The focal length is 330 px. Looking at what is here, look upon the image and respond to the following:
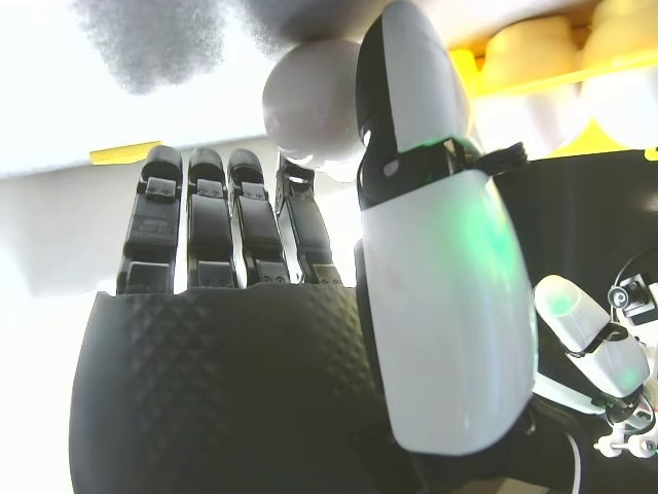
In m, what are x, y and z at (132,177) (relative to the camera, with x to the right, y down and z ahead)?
(-0.211, -0.093, 0.341)

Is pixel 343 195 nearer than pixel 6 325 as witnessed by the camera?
No

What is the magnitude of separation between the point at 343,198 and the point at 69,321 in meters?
0.360

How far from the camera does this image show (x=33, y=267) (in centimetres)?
30.0

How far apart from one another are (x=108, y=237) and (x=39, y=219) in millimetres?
60

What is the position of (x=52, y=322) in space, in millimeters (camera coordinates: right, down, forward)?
(-278, 57, 314)

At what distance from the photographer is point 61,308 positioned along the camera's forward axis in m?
0.317

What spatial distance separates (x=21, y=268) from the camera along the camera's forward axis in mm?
294

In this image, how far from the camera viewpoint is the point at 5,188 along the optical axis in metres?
0.278

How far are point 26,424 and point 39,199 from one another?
0.741 ft

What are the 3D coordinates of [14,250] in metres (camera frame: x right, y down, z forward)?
(-0.296, -0.014, 0.290)

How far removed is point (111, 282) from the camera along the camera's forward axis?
339 millimetres

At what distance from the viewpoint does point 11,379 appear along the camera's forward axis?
29.9 cm

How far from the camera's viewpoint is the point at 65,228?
1.023 ft

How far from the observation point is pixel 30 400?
1.015 ft

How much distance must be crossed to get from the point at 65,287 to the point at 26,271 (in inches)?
1.40

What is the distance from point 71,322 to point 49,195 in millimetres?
128

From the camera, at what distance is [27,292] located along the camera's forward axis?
30.0cm

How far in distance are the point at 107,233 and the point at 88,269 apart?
41 mm

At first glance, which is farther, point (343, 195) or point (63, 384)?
point (343, 195)
